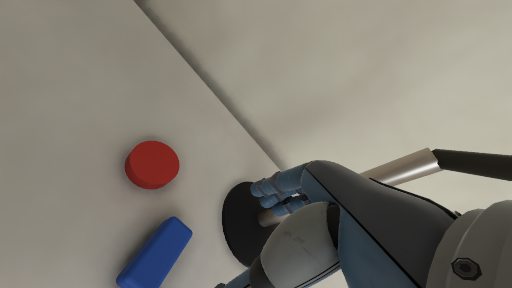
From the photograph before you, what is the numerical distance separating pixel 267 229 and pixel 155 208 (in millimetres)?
250

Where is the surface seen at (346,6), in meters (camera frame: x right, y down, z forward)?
(0.201, -0.305, 0.435)

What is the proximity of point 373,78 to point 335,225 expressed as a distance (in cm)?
52.7

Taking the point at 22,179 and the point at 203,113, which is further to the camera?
the point at 203,113

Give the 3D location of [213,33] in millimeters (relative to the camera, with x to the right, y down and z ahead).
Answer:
(-120, -313, 555)

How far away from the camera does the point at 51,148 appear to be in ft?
0.897

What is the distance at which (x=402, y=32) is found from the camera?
427 millimetres

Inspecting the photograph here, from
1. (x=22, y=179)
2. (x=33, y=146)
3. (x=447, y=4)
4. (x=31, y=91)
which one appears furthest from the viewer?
(x=447, y=4)

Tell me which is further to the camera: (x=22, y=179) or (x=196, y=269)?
(x=196, y=269)

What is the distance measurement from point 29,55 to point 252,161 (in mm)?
482

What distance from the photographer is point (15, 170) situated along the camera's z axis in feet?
0.787

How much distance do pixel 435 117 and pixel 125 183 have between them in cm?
68.9

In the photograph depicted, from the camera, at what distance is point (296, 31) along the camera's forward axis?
48.9 cm

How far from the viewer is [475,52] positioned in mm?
406

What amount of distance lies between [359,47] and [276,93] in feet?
0.762

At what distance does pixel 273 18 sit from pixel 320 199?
526 millimetres

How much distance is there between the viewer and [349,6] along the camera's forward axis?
1.422 feet

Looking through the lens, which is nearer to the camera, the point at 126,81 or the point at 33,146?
the point at 33,146

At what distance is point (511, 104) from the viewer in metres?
0.428

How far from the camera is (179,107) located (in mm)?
479

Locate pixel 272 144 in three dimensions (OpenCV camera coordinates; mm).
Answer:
(57, 2, 675)

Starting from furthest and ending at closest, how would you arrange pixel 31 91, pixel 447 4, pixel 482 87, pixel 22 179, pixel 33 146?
pixel 482 87 > pixel 447 4 > pixel 31 91 > pixel 33 146 > pixel 22 179

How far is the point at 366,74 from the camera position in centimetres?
48.6
